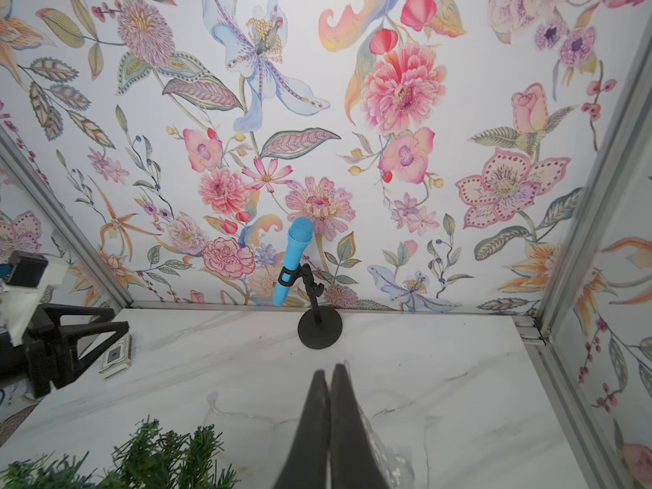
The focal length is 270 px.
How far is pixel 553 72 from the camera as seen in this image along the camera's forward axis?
383 mm

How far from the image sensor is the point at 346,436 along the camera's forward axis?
6.7 cm

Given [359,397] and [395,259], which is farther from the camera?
[395,259]

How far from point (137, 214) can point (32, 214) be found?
0.27 metres

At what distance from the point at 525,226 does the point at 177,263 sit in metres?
0.83

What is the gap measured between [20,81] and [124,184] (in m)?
0.24

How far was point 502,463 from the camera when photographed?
1.461ft

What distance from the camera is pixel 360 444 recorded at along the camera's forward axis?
0.215ft

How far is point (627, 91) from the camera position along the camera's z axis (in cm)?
37.6

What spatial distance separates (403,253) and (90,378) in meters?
0.82

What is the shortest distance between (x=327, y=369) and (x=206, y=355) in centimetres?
31.1

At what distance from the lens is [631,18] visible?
33.9 centimetres

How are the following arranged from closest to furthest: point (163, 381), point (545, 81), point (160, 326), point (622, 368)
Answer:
point (545, 81)
point (622, 368)
point (163, 381)
point (160, 326)

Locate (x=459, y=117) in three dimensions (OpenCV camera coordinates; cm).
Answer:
(21.7, -19.3, 43.6)

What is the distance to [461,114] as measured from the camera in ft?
1.42

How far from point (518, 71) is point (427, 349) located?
0.50 meters

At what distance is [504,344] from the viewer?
0.58 m

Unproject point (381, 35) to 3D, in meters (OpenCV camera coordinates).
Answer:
(0.082, -0.289, 0.393)

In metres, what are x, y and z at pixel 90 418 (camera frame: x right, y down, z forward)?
(-0.519, 0.357, 0.614)

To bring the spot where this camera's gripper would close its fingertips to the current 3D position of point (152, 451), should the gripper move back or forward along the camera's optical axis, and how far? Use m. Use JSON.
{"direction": "forward", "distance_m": 0.179}

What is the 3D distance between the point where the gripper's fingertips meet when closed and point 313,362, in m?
0.57

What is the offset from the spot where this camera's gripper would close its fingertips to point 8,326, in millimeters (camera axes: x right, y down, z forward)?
(-349, 37, 205)

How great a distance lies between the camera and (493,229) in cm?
53.7

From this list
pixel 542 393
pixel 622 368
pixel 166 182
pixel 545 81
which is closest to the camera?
pixel 545 81

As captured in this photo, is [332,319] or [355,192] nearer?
[355,192]

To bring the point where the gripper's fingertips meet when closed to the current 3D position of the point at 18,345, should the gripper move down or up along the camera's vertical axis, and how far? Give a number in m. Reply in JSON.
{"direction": "down", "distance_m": 0.059}

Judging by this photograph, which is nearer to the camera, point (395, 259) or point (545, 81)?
point (545, 81)
